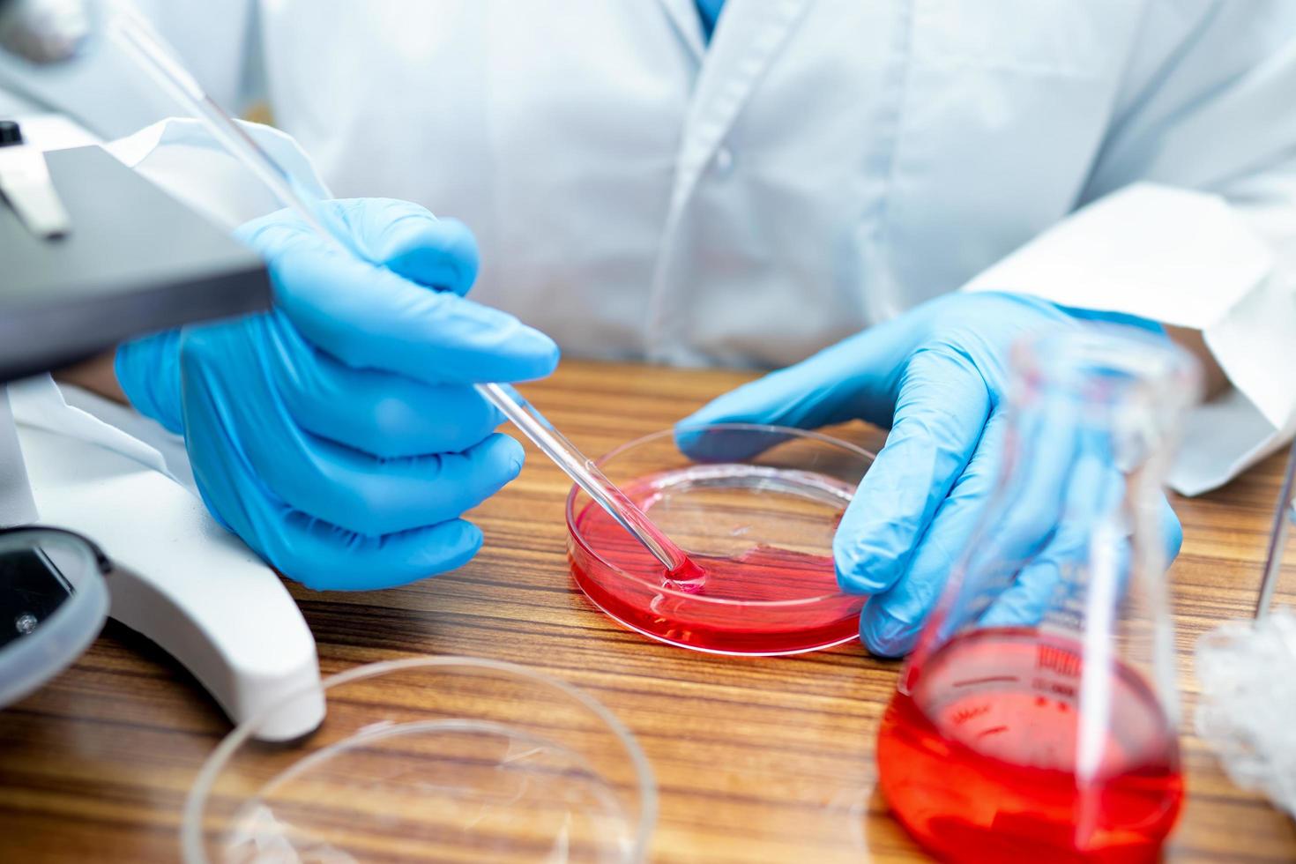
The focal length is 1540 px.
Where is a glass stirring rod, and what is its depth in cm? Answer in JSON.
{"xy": [301, 204], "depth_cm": 41.1}
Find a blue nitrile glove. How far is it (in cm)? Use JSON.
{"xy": [921, 449], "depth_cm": 43.7}
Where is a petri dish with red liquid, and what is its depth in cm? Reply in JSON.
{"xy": [725, 538], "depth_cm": 46.2}
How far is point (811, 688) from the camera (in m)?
0.399
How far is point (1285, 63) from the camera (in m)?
0.566
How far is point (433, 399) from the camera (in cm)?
41.5
